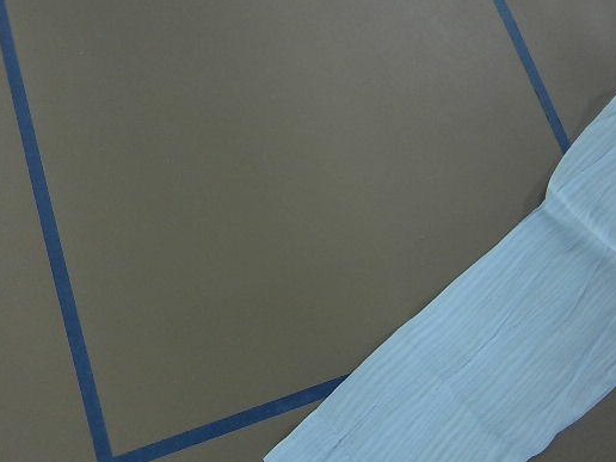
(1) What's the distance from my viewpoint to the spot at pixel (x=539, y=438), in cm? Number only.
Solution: 39.9
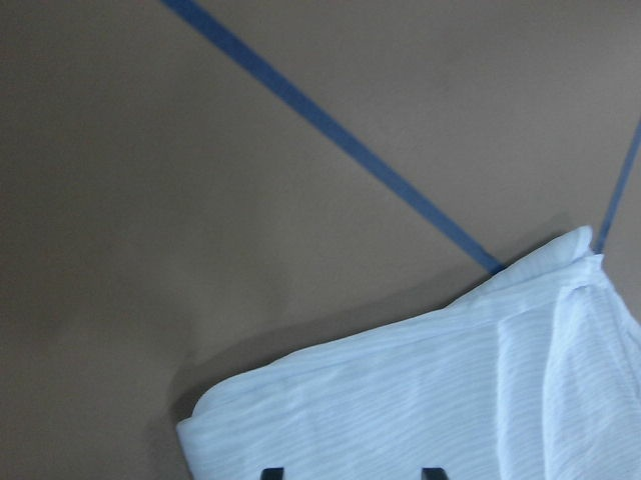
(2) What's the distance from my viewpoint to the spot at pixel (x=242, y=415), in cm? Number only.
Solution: 20.2
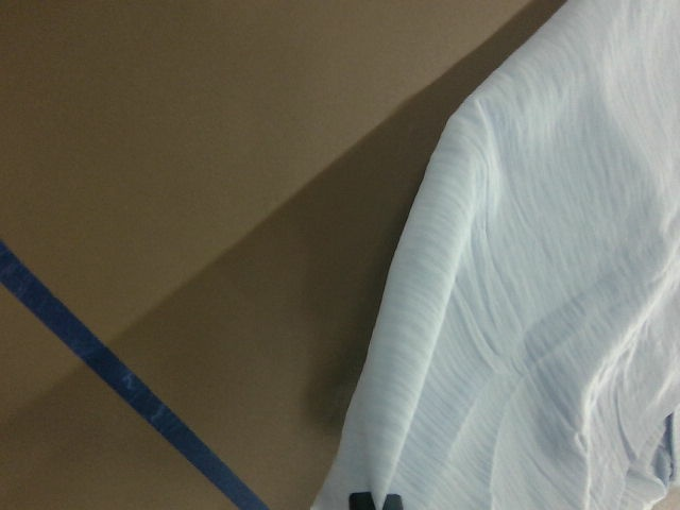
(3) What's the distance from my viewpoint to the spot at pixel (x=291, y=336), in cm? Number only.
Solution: 22.4
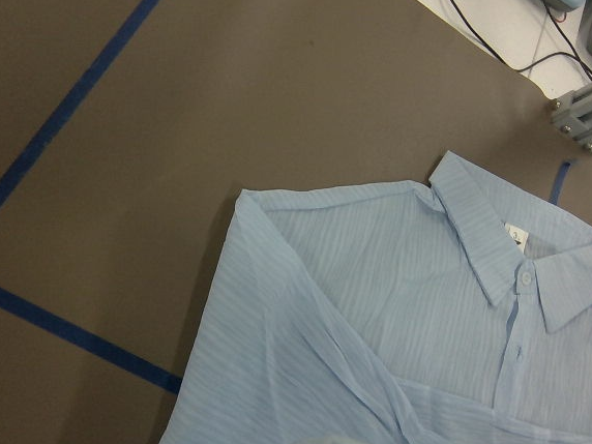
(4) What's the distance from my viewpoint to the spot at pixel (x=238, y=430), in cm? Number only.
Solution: 30.9
